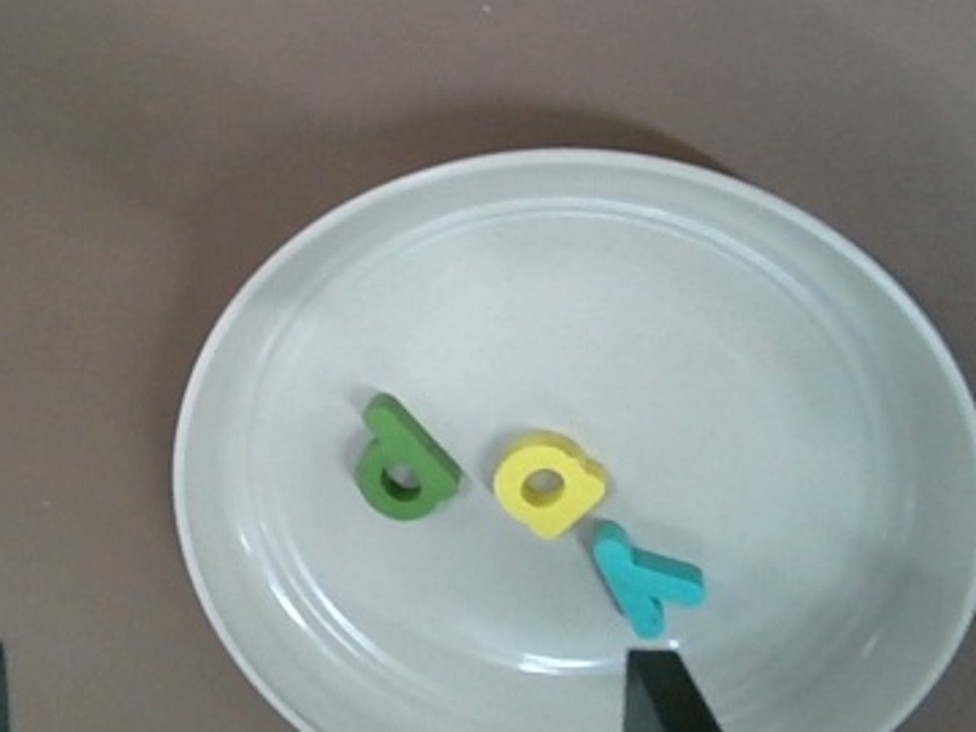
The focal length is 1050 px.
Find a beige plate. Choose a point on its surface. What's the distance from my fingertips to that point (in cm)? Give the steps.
Where the fingertips would meet: at (325, 670), depth: about 16.4 cm
Beige plate: at (877, 315), depth: about 23.2 cm
Ahead = object depth - fingertip depth = 23.2 - 16.4 = 6.8 cm
Right of the fingertips: about 11.8 cm
Down from the fingertips: about -5.4 cm
Distance = sqrt(ahead^2 + right^2 + down^2) = sqrt(6.8^2 + 11.8^2 + (-5.4)^2) = 14.7 cm
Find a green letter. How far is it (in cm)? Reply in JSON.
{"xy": [402, 462], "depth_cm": 27.5}
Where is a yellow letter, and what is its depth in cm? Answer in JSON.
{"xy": [549, 483], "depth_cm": 27.6}
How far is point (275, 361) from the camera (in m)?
0.27
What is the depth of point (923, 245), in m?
0.24
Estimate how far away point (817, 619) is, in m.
0.27
